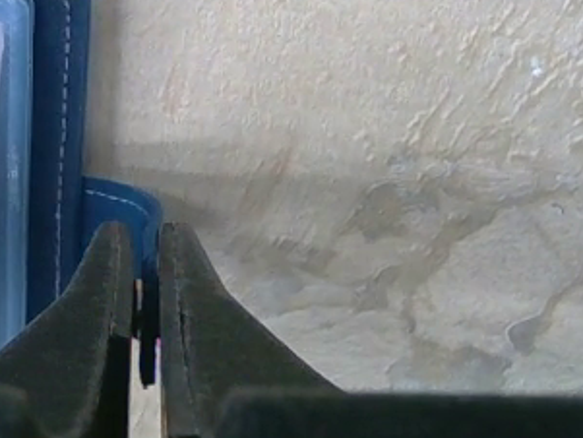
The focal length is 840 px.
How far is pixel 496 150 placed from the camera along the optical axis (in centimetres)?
17.5

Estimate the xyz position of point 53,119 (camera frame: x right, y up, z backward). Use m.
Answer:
(-0.047, 0.019, -0.159)

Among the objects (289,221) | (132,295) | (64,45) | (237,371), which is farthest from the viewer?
(289,221)

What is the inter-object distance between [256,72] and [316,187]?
0.027 metres

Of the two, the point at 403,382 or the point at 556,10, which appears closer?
the point at 556,10

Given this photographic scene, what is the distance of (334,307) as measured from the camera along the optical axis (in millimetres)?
188

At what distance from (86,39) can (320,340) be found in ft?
0.272

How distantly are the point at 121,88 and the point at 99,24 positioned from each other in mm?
14

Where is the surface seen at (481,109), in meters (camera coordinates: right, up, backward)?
(0.036, 0.022, -0.172)

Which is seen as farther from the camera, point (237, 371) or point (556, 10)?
point (556, 10)

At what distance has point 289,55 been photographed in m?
0.168

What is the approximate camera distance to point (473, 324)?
189mm

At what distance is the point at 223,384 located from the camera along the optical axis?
81 mm

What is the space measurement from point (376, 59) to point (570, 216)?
0.166 feet

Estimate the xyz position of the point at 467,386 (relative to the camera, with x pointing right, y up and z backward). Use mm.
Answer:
(37, -36, -195)

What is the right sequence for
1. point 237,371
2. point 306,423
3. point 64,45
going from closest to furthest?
point 306,423 < point 237,371 < point 64,45

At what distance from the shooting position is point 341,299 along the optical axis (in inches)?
7.38

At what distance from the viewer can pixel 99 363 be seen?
0.085m

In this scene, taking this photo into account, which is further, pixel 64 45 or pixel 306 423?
pixel 64 45

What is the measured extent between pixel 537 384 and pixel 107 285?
0.383ft

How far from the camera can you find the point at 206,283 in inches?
4.44

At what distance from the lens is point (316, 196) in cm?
17.9

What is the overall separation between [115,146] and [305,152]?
0.040 metres
